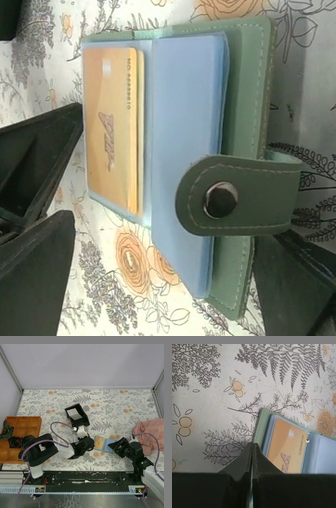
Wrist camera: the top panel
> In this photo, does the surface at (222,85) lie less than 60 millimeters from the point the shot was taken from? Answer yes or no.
no
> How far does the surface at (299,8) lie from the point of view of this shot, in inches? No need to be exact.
Estimated at 5 inches.
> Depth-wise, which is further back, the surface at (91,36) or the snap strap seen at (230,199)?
The surface at (91,36) is deeper.
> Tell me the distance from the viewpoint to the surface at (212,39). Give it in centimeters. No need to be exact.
The surface at (212,39) sits about 13 centimeters away.
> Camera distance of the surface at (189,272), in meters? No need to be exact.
It's about 0.16 meters away.
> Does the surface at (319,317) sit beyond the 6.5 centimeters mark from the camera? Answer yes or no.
yes
